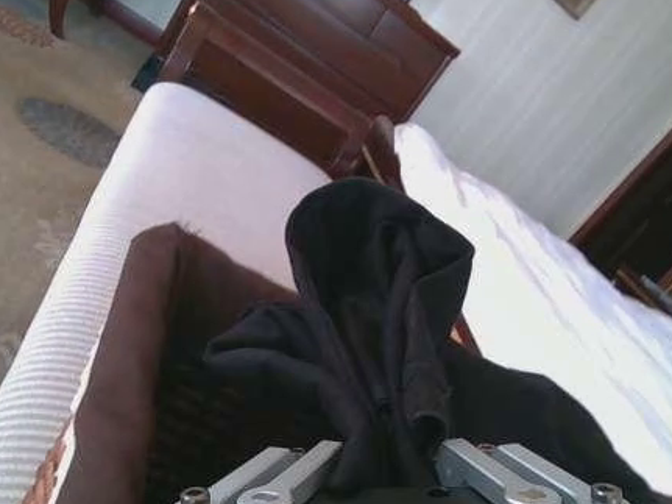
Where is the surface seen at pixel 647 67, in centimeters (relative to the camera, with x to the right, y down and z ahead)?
(178.1, -104.9, 354.1)

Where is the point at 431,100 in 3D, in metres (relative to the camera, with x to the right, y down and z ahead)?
(0.529, -0.838, 3.478)

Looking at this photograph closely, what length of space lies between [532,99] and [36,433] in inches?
139.57

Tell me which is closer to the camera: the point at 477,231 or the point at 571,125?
the point at 477,231

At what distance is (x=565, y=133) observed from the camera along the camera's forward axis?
3670mm

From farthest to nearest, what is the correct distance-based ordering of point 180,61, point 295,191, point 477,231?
1. point 180,61
2. point 295,191
3. point 477,231

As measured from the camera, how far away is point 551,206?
12.748 feet

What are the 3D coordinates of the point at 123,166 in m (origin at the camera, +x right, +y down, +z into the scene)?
(-0.300, -0.120, 0.884)

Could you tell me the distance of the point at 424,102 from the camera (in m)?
3.475

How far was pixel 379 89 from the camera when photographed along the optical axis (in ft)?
9.619

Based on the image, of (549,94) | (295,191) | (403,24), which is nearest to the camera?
(295,191)

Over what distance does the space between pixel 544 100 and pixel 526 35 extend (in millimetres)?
392

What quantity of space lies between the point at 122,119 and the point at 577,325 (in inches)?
69.16

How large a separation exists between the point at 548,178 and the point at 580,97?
0.502m

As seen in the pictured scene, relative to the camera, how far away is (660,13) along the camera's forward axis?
340.4 centimetres

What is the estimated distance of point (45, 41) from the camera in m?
2.304

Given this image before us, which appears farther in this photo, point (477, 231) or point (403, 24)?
point (403, 24)

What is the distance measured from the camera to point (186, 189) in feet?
2.975

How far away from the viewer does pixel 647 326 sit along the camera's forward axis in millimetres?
1428

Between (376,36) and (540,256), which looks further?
(376,36)

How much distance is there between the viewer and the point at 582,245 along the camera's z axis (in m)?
3.889

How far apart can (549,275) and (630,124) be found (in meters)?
2.976

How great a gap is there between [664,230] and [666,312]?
141.4 cm
